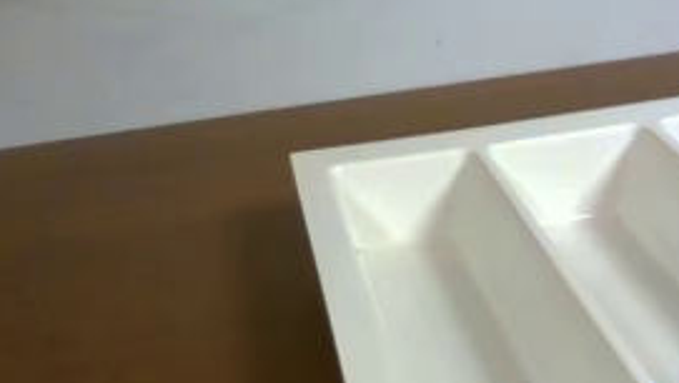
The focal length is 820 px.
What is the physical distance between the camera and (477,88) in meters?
0.61

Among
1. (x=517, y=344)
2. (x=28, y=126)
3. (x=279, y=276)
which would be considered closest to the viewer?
(x=517, y=344)

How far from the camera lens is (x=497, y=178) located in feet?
1.33

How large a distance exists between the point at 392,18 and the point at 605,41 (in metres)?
0.15

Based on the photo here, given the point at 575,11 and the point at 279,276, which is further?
the point at 575,11

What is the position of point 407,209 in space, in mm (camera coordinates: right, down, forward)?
(32, 9, 435)

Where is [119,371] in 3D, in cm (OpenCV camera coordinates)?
(-10.1, 8.3, 36.1)

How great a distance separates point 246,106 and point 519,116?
0.19 metres

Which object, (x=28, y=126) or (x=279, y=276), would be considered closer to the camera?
(x=279, y=276)

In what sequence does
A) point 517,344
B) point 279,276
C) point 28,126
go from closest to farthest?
point 517,344 < point 279,276 < point 28,126

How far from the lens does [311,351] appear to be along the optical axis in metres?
0.37

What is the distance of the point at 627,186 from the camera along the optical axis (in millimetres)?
441

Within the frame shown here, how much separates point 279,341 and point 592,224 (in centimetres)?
17.6

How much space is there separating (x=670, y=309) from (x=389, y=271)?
0.398ft

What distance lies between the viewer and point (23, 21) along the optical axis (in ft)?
1.82

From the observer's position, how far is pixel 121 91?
0.59 m

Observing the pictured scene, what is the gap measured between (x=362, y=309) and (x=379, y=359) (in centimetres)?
3.0

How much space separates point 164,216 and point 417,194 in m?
0.15

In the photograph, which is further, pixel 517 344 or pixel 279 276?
pixel 279 276

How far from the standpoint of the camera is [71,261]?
44.6 cm

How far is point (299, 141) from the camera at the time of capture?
0.56 meters

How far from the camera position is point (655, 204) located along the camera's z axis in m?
0.42

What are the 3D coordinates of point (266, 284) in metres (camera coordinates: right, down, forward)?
(-0.038, 0.048, 0.417)
